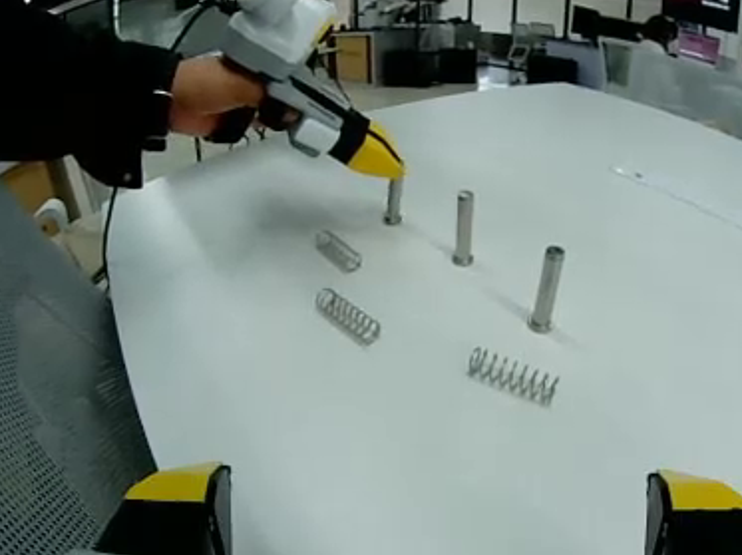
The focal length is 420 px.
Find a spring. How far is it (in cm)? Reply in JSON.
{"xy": [526, 382], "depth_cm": 23.3}
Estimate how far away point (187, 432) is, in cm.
20.0
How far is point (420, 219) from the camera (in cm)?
38.9
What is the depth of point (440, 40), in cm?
458.2
